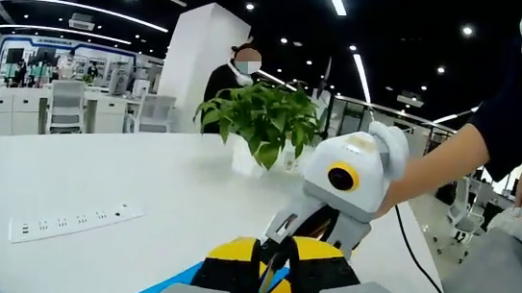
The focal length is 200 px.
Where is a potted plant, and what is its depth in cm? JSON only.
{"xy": [261, 121], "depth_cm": 56.7}
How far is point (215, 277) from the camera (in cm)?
6.6
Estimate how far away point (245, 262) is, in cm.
7.9
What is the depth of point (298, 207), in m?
0.184
